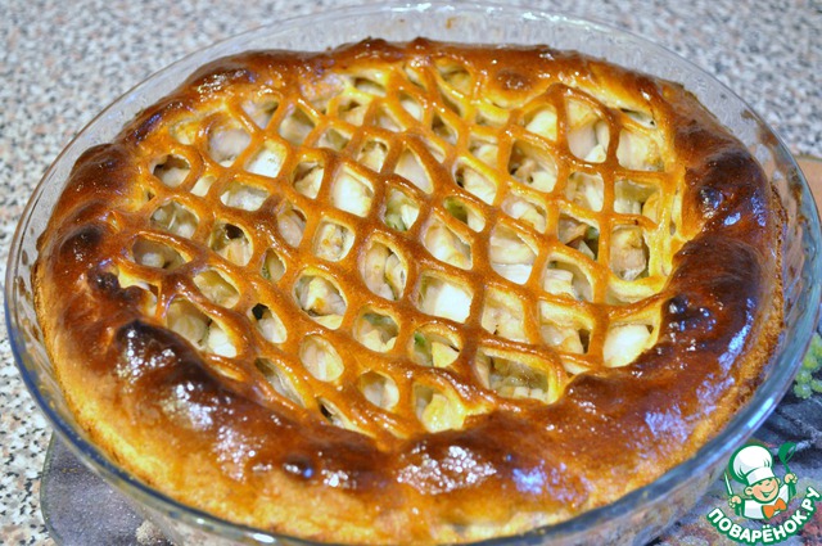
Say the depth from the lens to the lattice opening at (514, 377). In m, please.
Around 0.500 m.
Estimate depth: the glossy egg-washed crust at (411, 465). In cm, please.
Around 45.1 cm.
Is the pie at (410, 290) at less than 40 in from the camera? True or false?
True.
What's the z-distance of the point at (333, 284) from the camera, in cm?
Around 52.0 cm.
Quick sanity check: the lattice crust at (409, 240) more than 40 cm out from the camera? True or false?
True.
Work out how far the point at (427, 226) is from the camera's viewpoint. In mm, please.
Around 534 mm.
